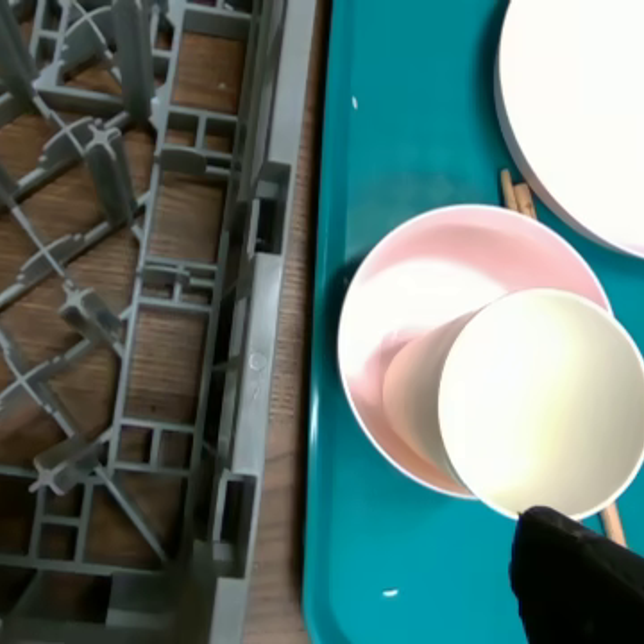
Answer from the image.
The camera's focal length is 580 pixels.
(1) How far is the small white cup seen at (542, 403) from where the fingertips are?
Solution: 167 millimetres
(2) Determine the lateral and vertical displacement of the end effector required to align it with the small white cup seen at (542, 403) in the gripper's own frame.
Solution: right by 115 millimetres / down by 50 millimetres
